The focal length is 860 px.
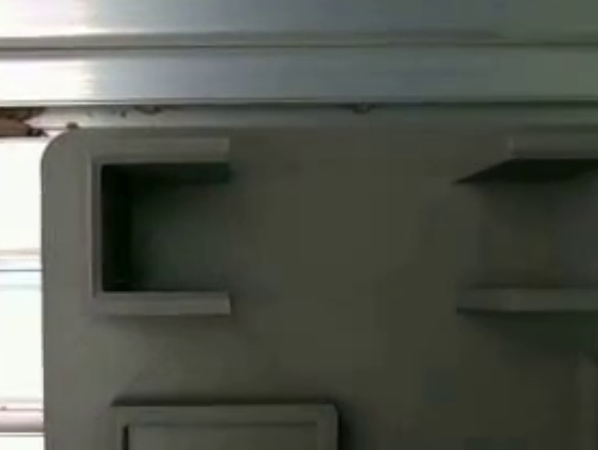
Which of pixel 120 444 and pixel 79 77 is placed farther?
pixel 79 77

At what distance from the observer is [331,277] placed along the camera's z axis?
8.97 inches

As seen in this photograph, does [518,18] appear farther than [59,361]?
Yes

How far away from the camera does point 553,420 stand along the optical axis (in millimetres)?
233

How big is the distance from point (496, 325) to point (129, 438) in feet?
0.33

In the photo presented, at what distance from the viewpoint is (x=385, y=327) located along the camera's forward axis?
22.9cm

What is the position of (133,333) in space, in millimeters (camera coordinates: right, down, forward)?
(-43, 28, 221)

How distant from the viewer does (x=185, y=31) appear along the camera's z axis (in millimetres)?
234

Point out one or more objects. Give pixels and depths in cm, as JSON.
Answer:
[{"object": "grey plate", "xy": [462, 407], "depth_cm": 23.0}]

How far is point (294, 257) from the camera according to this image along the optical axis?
227 mm

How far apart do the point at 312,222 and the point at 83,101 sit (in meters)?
0.07

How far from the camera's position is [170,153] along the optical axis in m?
0.19

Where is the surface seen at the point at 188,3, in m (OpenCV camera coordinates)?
(-0.030, -0.059, 0.234)

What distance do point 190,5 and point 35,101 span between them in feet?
0.16

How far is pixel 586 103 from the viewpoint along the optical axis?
24.6 cm

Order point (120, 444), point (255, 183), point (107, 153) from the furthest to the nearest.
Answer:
point (255, 183)
point (120, 444)
point (107, 153)

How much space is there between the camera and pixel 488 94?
0.797 feet
